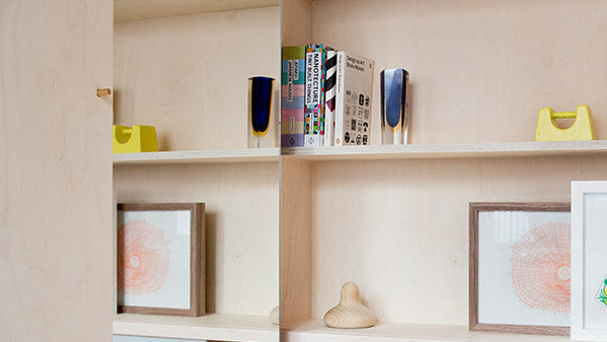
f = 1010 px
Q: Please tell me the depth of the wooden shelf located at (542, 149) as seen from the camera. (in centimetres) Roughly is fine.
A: roughly 218cm
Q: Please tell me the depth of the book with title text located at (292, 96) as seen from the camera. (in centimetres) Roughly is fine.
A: roughly 239cm
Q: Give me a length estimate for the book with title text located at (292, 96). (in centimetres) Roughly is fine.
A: roughly 23cm
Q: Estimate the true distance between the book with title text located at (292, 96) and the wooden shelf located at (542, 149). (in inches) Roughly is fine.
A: roughly 24in
